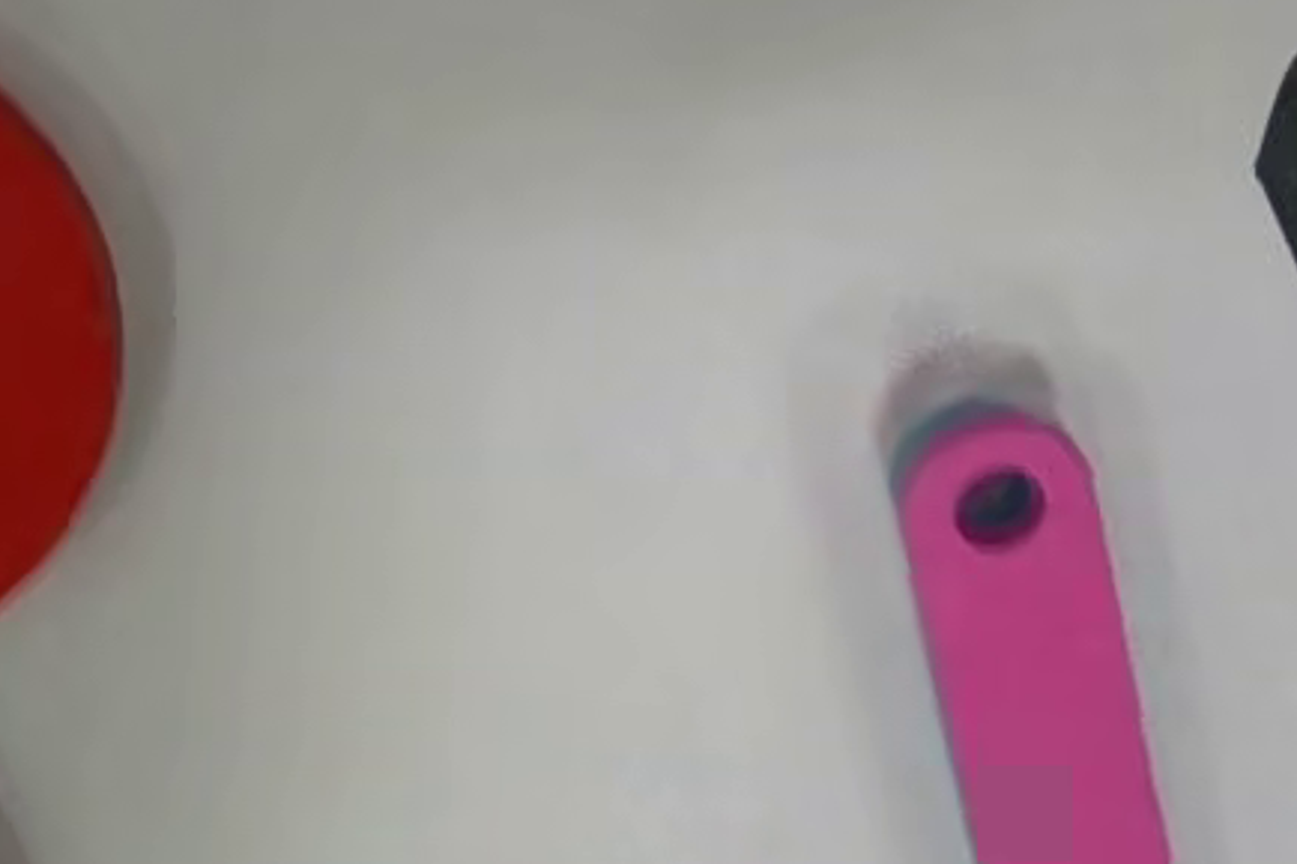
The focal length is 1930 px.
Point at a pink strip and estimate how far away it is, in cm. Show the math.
Position in the image: (1020, 599)
Edge pixels: (974, 848), (1158, 807)
Span in pixels = sqrt((1158 - 974)^2 + (848 - 807)^2) = 189 px
Physical span ≈ 2.1 cm
Depth = focal length * physical span / span in pixels = 1930 * 2.1 / 189 = 21.4 cm
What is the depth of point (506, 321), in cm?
20.3
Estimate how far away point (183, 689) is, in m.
0.21
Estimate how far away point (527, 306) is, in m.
0.20
